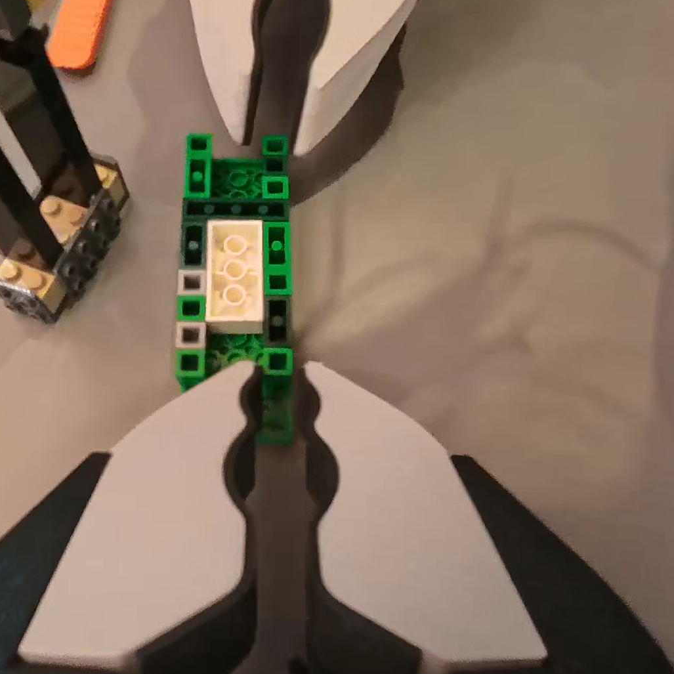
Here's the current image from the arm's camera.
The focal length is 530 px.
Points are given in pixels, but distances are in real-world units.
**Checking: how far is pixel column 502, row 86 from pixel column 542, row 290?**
85 millimeters

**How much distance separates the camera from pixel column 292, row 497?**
145 millimeters

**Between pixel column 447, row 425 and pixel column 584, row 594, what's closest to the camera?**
pixel column 584, row 594

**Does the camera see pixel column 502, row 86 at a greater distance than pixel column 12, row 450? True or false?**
true

